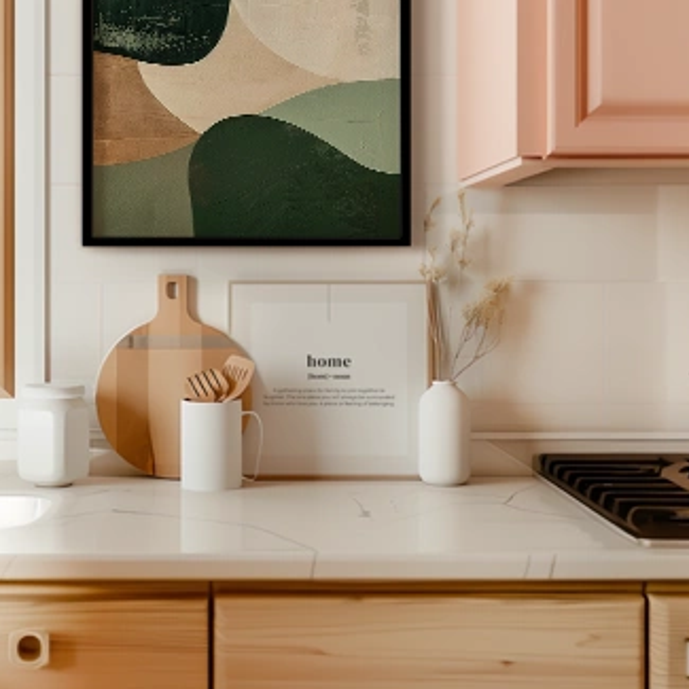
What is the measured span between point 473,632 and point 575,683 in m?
0.14

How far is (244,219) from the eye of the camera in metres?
1.91

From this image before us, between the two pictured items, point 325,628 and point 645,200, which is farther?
point 645,200

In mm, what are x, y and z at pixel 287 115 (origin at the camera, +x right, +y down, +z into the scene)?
(-97, -388, 1904)

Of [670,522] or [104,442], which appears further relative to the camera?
[104,442]

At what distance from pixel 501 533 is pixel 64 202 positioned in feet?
3.03

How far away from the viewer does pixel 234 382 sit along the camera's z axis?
1893 mm

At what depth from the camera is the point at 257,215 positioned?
191 centimetres

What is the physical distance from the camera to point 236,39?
1887 mm

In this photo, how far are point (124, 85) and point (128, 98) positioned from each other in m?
0.02

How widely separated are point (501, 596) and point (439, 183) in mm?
792

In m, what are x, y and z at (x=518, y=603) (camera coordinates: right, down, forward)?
(0.21, 0.31, 1.42)

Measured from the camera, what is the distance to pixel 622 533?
1.49 meters

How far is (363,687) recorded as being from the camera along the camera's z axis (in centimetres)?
141

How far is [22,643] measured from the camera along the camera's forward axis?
138cm

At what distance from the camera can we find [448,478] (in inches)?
73.1

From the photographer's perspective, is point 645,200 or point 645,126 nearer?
point 645,126

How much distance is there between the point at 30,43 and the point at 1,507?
0.78 metres

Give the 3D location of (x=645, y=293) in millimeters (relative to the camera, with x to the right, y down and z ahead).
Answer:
(513, -89, 1986)

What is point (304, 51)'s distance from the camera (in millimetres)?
1896

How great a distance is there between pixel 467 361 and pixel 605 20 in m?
0.66
